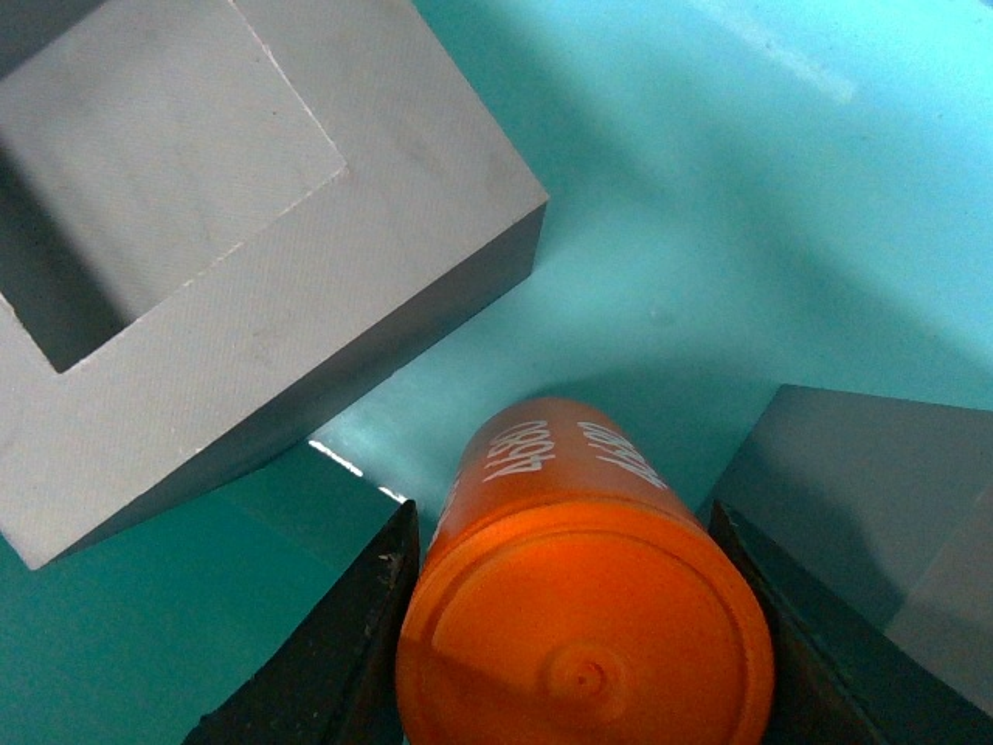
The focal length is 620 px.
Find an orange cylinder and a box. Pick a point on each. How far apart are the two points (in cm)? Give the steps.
Orange cylinder: pixel (581, 613), depth ≈ 7.1 cm
Box: pixel (312, 252), depth ≈ 8.4 cm
Gap across the image ≈ 5.6 cm
Depth gap = 8.4 - 7.1 = 1.3 cm
Distance = √(gap across the image² + depth gap²) = √(5.6² + 1.3²) = 5.7 cm
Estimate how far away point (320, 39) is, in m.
0.083
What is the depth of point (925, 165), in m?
0.160
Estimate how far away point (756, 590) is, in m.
0.079
